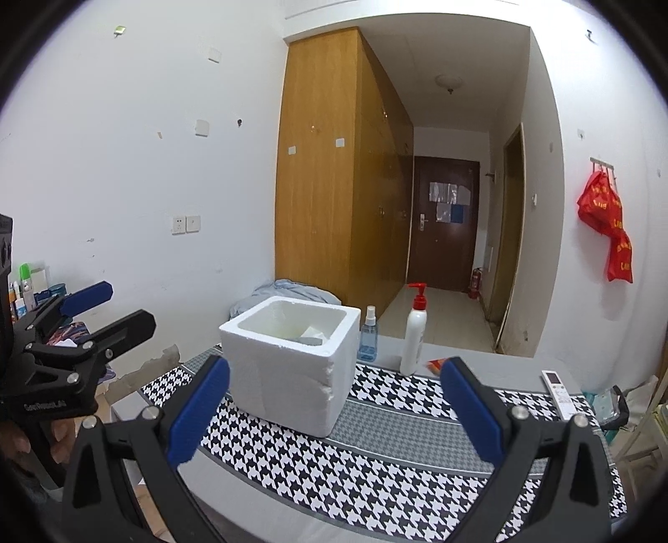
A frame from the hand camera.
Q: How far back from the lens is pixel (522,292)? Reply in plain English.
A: 1.54 meters.
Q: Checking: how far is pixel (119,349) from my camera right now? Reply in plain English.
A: I'd say 0.10 meters.
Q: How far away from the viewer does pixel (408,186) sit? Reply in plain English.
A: It's roughly 3.31 meters from the lens.
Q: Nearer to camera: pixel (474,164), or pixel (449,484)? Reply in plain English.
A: Pixel (449,484) is closer.
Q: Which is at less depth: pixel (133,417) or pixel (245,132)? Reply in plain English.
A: I'd say pixel (133,417).
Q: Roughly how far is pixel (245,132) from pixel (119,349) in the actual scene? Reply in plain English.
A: About 1.62 meters, straight-line.
